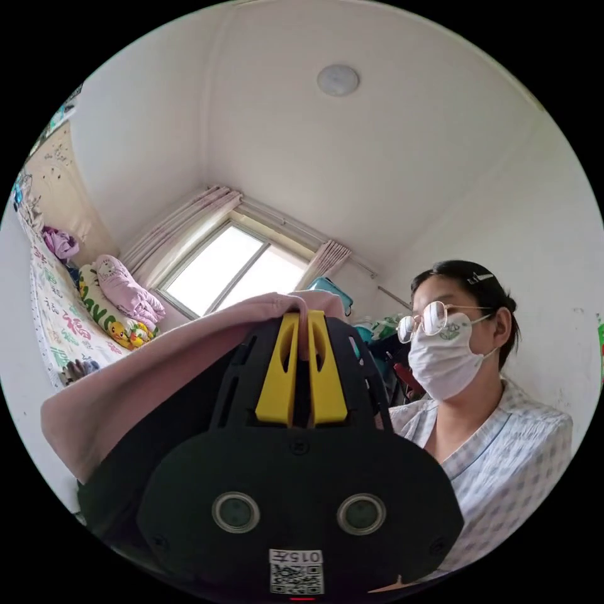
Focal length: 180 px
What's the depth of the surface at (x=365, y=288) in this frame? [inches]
93.1 in.
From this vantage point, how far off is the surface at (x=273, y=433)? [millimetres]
48 mm.
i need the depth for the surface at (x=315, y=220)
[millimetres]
2250 mm.
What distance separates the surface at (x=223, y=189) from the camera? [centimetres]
208.9 cm.
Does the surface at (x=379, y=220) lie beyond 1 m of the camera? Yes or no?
Yes.
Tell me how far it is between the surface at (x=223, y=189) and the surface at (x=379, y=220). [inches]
87.8 in.
